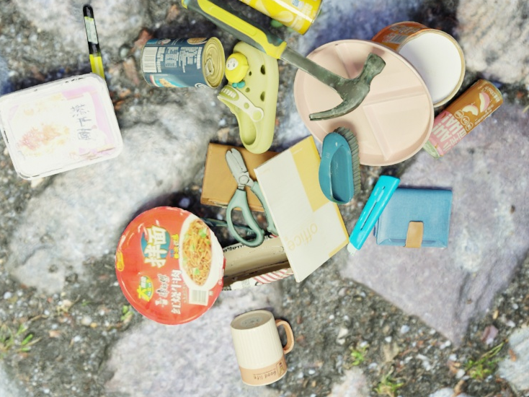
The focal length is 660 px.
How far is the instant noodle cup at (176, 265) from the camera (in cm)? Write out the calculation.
Edge pixels: (170, 207), (170, 325)
Physical span ≈ 19.5 cm
Span in the image = 325 - 207 = 118 px
Depth = focal length · physical span / span in the image = 660 · 19.5 / 118 = 109.1 cm
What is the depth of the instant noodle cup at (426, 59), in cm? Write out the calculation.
Edge pixels: (386, 26), (453, 97)
Physical span ≈ 15.7 cm
Span in the image = √((453 - 386)² + (97 - 26)²) = 98 px
Depth = focal length · physical span / span in the image = 660 · 15.7 / 98 = 105.7 cm
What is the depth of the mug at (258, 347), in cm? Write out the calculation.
Edge pixels: (262, 309), (262, 385)
Physical span ≈ 13.4 cm
Span in the image = 385 - 309 = 76 px
Depth = focal length · physical span / span in the image = 660 · 13.4 / 76 = 116.4 cm
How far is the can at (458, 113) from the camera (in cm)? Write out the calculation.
Edge pixels: (425, 150), (497, 87)
Physical span ≈ 16.2 cm
Span in the image = √((497 - 425)² + (150 - 87)²) = 96 px
Depth = focal length · physical span / span in the image = 660 · 16.2 / 96 = 111.4 cm
